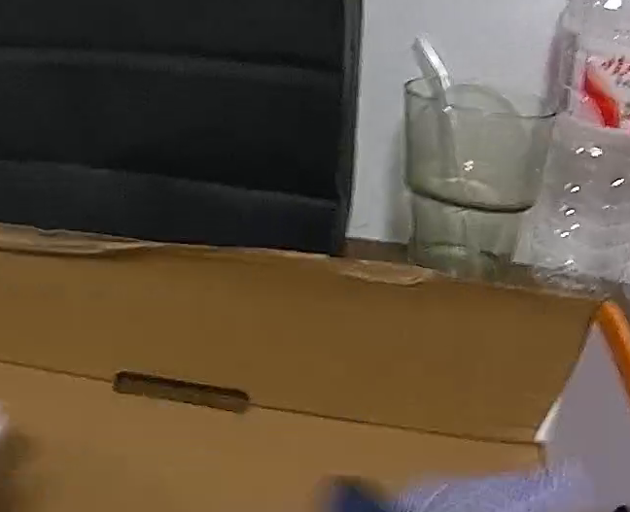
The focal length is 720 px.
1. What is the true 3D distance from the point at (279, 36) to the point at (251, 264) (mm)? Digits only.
113
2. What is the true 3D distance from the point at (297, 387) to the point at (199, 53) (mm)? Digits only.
160
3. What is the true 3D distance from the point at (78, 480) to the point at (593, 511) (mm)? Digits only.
186
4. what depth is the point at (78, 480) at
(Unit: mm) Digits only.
249
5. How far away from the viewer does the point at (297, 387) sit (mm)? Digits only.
292
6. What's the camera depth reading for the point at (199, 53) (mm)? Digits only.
329
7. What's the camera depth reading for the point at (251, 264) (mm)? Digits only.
271
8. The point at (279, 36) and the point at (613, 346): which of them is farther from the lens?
point at (279, 36)
